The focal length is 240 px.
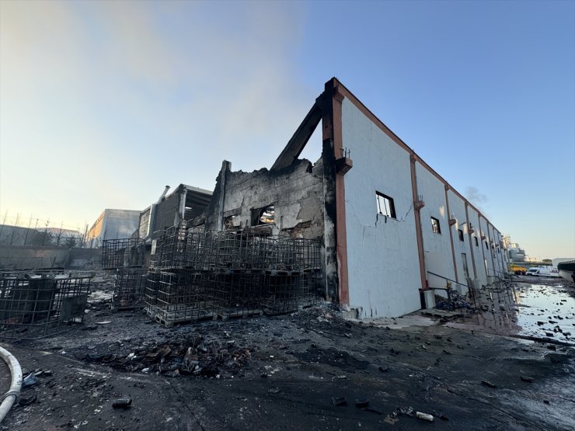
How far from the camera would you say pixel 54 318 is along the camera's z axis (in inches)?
219

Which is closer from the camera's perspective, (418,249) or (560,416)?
(560,416)

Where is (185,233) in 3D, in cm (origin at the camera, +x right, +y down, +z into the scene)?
(-260, 45, 623)

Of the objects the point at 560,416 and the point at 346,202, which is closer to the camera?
the point at 560,416

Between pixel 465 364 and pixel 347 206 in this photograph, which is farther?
pixel 347 206

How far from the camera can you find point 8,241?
3212 centimetres

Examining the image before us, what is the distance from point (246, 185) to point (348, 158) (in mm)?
5948

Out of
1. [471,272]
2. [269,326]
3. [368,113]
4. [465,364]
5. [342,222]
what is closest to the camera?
[465,364]

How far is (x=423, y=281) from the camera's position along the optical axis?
12.7m

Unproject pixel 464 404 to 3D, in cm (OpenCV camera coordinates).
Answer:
(218, 233, 302)

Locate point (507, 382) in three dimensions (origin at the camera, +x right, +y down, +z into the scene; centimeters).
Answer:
(339, 257, 377)

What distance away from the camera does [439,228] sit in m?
16.6

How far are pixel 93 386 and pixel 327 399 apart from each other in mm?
2771

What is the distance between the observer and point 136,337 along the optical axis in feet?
15.2

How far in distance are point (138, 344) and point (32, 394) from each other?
5.23 feet

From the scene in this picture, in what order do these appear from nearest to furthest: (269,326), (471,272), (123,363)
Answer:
(123,363)
(269,326)
(471,272)

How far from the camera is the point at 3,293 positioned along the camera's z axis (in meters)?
5.09

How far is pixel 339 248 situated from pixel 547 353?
16.8 ft

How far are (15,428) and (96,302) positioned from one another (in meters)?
7.14

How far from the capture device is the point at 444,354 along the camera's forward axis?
16.6 feet

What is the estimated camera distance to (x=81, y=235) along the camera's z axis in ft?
204

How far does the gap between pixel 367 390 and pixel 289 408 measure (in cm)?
116

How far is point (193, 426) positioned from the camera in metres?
2.30
